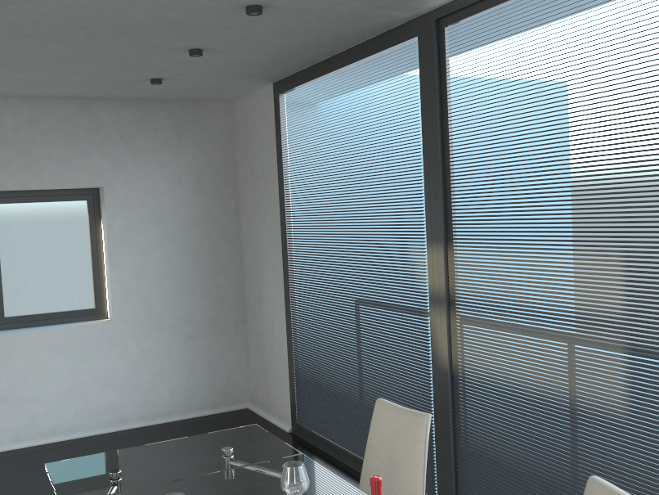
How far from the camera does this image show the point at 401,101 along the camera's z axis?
401 centimetres

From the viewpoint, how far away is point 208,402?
20.6ft

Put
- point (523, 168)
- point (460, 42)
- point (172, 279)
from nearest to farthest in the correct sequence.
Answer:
1. point (523, 168)
2. point (460, 42)
3. point (172, 279)

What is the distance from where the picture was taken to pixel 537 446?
128 inches

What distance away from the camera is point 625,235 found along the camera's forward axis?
9.19 ft

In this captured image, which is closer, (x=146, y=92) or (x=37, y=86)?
(x=37, y=86)

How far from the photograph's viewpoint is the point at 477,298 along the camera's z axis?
3.59 meters

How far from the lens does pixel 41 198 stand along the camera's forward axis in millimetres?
5780

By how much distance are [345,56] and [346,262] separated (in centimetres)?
129

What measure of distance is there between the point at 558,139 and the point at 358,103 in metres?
1.65

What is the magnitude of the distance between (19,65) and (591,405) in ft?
12.3

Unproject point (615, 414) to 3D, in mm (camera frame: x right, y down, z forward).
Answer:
(1119, 654, 2873)

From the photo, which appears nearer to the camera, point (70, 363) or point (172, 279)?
point (70, 363)

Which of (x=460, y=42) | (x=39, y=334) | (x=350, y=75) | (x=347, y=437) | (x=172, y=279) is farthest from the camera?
(x=172, y=279)

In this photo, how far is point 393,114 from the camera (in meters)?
4.12

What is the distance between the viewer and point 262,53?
4488mm

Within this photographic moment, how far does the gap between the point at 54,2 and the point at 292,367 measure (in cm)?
324

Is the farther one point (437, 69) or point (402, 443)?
point (437, 69)

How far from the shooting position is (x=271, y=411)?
19.6ft

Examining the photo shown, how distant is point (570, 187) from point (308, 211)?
2418 mm

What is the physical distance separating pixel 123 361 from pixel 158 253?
935 mm

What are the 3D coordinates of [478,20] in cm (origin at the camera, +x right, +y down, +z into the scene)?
(70, -107, 345)

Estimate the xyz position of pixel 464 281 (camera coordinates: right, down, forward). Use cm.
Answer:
(68, 17, 367)
